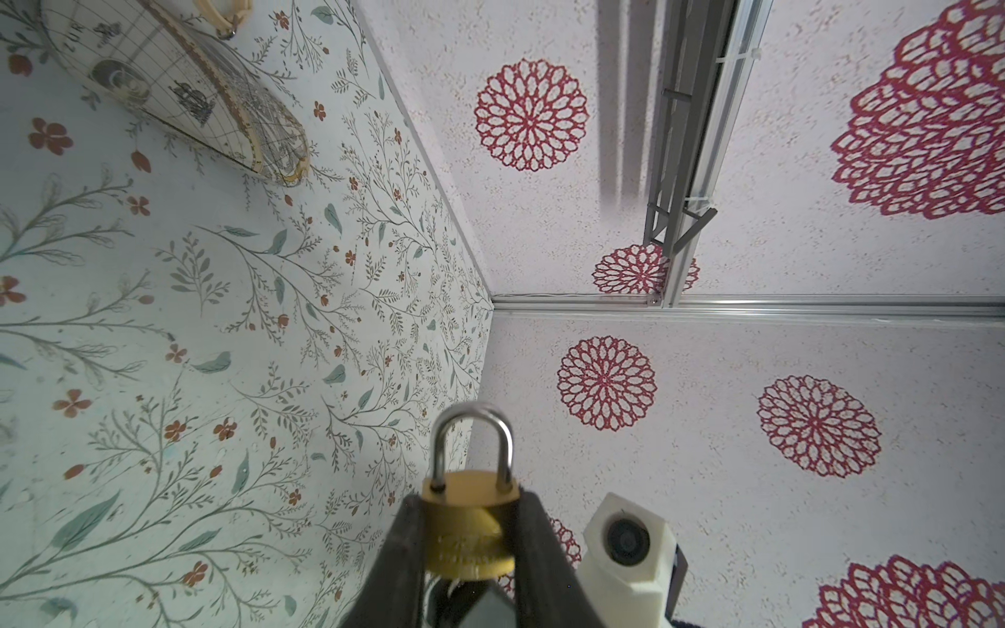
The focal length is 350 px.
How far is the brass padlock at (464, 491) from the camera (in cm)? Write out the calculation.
True span ≈ 2.4 cm
Opposite edges: (422, 491), (519, 491)
Span in the image = 519 - 422 = 97 px
Distance = focal length * true span / span in the image = 350 * 2.4 / 97 = 8.7 cm
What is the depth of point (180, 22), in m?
0.241
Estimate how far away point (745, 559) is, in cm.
57.1
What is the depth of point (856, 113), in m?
0.425
